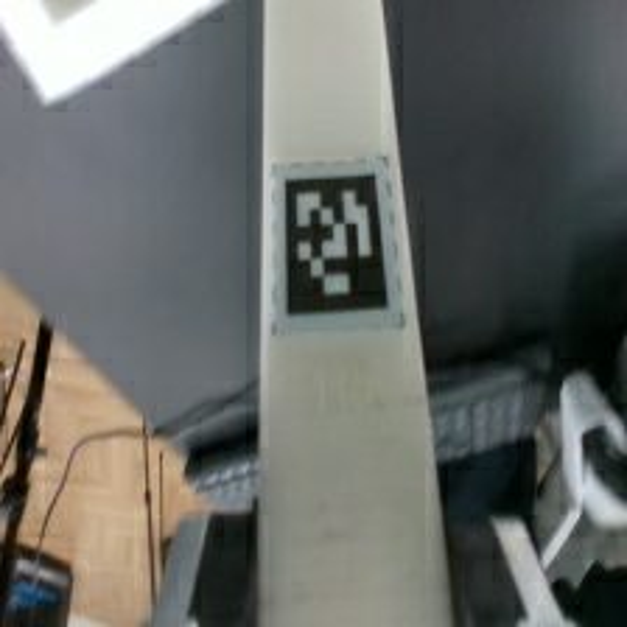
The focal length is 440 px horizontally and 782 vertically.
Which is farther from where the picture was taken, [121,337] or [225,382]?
[225,382]

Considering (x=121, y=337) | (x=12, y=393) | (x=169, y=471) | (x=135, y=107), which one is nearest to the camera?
(x=135, y=107)

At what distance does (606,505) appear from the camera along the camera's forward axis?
45.6cm

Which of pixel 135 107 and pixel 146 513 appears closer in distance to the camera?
pixel 135 107

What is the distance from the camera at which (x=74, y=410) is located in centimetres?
226.9

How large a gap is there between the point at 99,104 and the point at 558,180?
334 mm

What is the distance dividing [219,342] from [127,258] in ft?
0.339

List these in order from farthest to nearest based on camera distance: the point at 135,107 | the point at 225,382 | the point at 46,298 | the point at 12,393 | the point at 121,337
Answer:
the point at 12,393, the point at 225,382, the point at 121,337, the point at 46,298, the point at 135,107

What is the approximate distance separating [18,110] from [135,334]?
0.533 ft

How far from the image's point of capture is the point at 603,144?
33.0cm

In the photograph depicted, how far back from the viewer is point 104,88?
0.276 meters

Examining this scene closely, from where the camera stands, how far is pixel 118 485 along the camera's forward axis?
2793mm

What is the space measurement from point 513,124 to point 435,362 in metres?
0.200

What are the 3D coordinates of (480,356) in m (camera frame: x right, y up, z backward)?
(0.177, -0.030, -0.484)

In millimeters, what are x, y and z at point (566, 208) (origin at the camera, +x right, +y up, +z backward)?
(205, 46, -366)

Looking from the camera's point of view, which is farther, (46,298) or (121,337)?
(121,337)

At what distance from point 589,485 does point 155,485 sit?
272.9 centimetres

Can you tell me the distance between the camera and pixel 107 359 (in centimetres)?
43.9

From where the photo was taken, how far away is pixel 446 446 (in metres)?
0.567

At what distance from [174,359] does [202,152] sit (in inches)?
6.94

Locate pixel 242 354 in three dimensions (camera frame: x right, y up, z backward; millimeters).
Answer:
(-77, -26, -448)

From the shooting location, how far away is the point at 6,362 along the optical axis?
1.904 metres

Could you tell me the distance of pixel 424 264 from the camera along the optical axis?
39.2 cm
